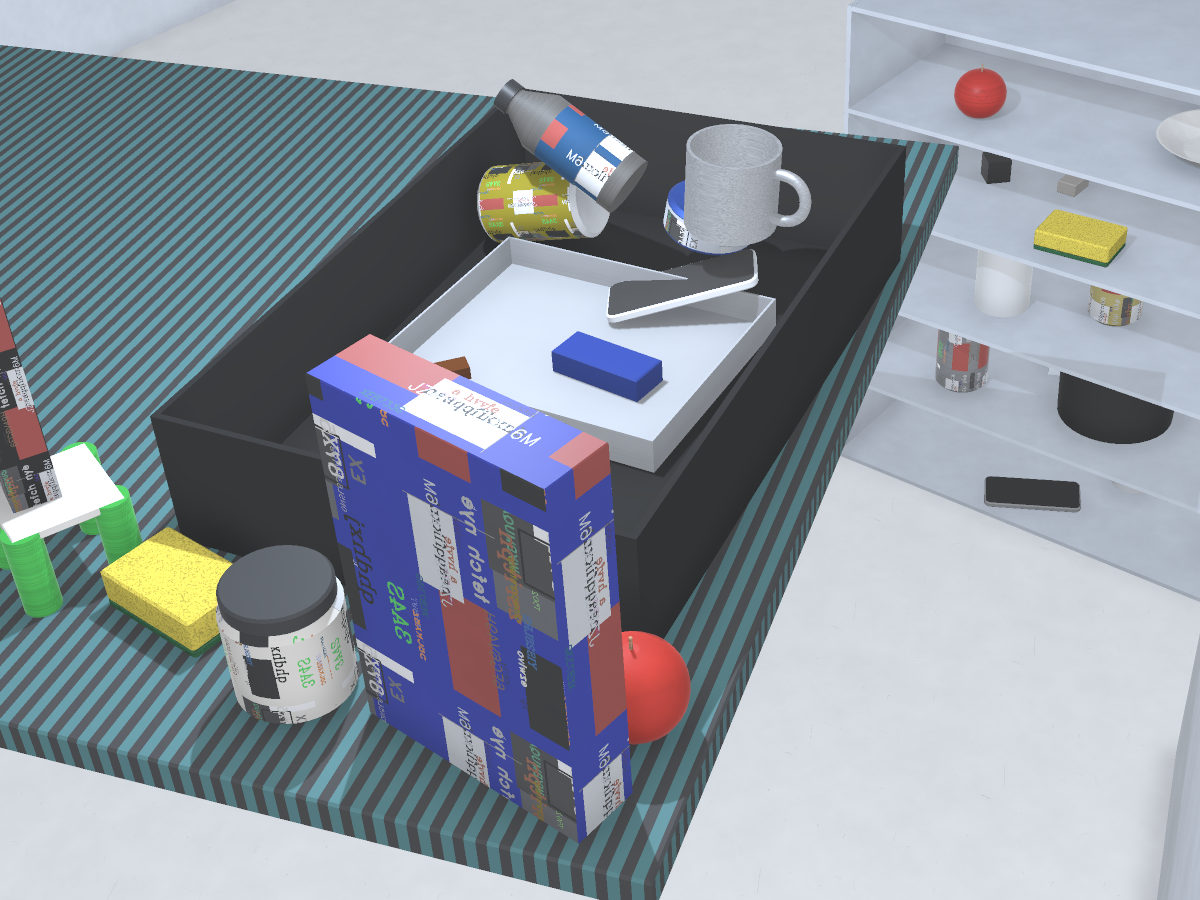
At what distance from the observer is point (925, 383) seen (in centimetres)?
264.5

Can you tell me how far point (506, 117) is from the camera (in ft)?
5.60

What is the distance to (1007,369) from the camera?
2.66 metres

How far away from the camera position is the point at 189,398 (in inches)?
52.34

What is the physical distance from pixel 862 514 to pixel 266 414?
4.585 ft

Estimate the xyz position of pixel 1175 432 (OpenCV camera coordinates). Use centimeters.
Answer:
(83.4, -2.5, 251.0)

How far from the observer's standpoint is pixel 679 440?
142.8cm

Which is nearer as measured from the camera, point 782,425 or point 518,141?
point 782,425

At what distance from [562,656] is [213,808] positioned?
1.37 meters

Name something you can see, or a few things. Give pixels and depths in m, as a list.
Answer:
- phone (683, 291): 1.557 m
- sponge (169, 589): 1.269 m

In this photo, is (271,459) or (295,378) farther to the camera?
(295,378)

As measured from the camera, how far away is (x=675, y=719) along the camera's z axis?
3.736ft

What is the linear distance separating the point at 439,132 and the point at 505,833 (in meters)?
1.02

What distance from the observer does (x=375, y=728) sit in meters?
1.19

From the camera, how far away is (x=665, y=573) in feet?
4.00

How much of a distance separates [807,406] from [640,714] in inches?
16.68

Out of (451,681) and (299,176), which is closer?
(451,681)

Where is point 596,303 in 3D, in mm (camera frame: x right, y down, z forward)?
(-3, -136, 1606)
